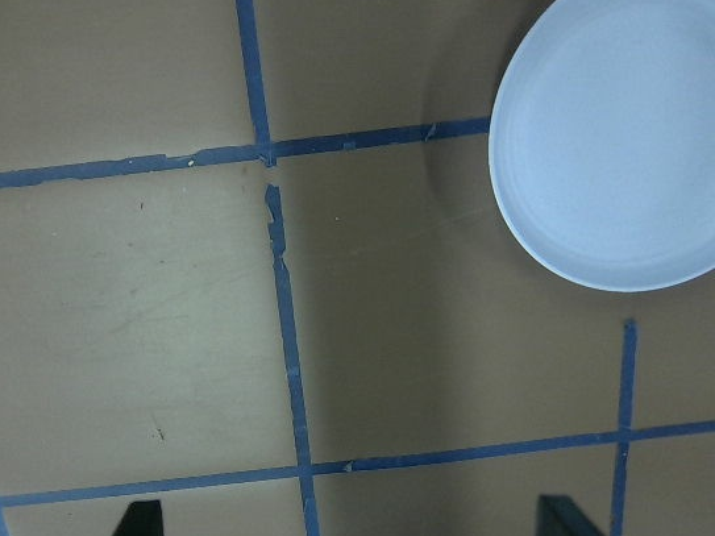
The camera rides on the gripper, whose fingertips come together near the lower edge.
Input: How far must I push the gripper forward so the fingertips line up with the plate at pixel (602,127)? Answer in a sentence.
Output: Along the gripper's pointing direction, the plate at pixel (602,127) lies ahead of the fingertips by 24.0cm.
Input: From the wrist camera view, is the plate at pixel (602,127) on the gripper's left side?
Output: nope
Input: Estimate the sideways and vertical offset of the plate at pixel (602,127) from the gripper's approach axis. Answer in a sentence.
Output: The in-plane displacement from the gripper axis to the plate at pixel (602,127) amounts to 18.1cm right and 13.8cm up.
